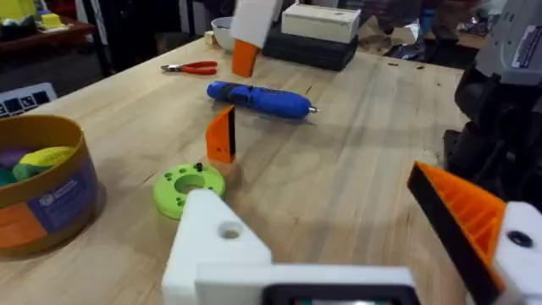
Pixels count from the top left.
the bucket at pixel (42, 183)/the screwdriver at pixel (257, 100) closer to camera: bucket
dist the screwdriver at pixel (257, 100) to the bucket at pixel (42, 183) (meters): 0.36
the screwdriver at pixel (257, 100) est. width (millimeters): 47
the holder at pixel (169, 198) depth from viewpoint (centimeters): 37
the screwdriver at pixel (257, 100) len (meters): 0.22
